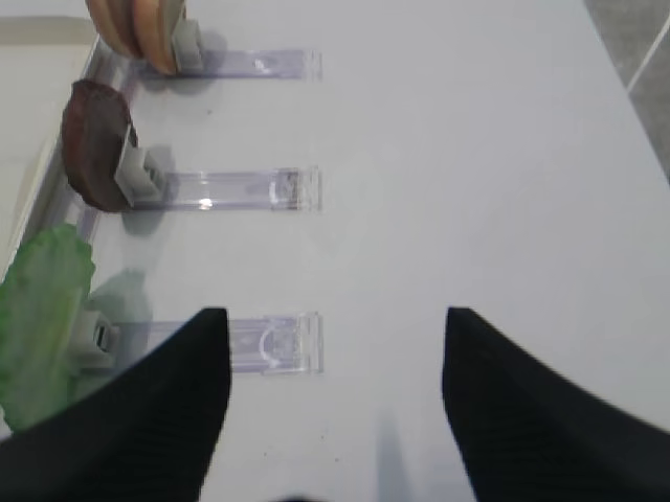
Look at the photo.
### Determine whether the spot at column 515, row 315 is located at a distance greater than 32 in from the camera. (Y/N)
N.

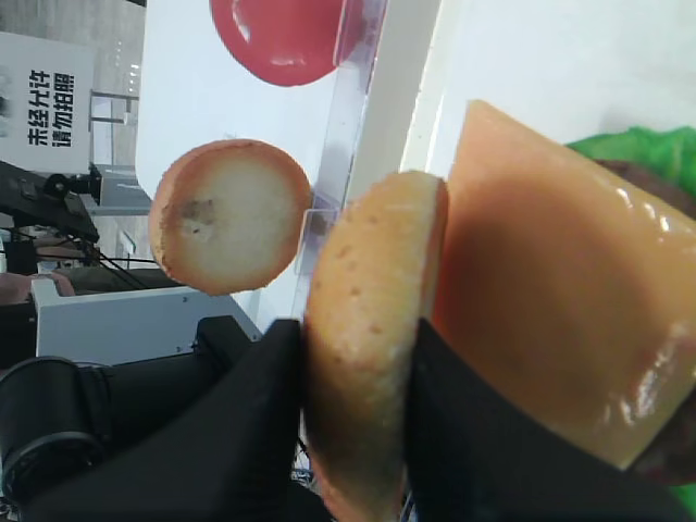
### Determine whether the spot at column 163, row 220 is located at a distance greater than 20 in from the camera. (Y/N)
N.

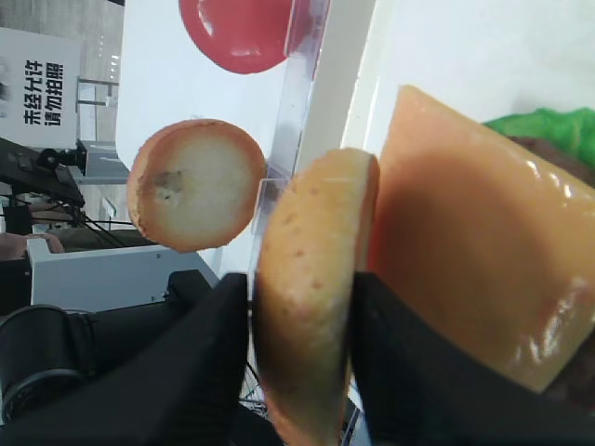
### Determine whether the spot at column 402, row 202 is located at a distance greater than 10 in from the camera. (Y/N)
N.

